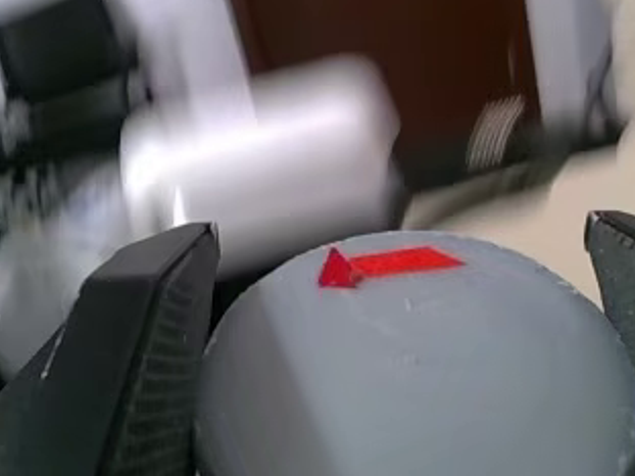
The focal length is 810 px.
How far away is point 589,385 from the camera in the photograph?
82 millimetres

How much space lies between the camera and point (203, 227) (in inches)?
3.79

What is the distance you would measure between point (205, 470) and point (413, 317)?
28 millimetres

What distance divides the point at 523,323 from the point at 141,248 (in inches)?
1.67

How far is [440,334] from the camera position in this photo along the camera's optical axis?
0.290ft

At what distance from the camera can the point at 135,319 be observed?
7.2 centimetres

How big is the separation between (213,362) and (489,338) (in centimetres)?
3.0

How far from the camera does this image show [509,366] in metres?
0.084

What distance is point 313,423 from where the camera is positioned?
8.1cm

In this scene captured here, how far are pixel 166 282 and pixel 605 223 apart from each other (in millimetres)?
56

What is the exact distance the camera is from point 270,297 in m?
0.096

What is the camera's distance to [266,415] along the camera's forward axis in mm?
82

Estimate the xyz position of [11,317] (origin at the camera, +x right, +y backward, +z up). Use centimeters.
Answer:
(-10.0, -26.7, -2.5)

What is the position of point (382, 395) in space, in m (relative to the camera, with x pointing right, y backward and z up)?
(0.007, -0.083, -0.016)

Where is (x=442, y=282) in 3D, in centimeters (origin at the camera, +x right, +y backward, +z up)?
(1.5, -9.4, -0.5)

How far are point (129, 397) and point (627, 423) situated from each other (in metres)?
0.047

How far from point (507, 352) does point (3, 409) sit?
0.049m

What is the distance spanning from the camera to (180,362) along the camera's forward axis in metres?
0.082
